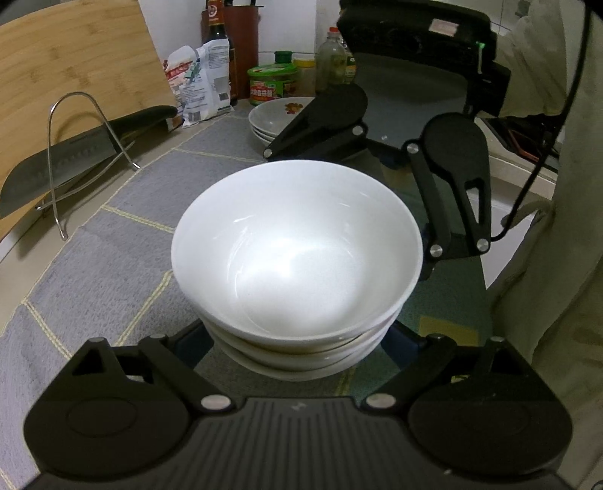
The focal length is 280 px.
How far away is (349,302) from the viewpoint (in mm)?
141

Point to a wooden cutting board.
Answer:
(75, 64)

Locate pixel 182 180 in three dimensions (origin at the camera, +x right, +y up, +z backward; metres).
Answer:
(-0.141, 0.089, -0.315)

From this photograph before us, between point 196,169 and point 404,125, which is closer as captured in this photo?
point 404,125

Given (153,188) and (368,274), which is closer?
(368,274)

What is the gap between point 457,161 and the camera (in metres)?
0.137

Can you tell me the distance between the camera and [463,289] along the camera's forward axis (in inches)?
8.36

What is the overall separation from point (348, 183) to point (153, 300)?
0.542ft

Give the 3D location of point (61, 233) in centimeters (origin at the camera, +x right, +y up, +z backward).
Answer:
(-27.9, 2.4, -24.3)

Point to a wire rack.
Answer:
(60, 181)

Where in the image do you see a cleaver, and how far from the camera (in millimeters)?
[75, 158], 240 millimeters

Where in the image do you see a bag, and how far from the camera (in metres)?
(200, 79), 0.412 metres

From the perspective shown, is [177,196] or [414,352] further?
[177,196]

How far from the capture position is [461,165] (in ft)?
0.447

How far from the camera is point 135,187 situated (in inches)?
12.14

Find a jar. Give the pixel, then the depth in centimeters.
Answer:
(271, 83), 47.5 centimeters

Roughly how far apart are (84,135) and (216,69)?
0.288m

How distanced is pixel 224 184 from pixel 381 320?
0.103 metres

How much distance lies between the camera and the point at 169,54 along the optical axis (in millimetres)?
419

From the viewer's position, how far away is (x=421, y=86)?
0.145 metres

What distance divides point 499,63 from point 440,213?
110 millimetres

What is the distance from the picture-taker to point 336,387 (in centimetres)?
15.9
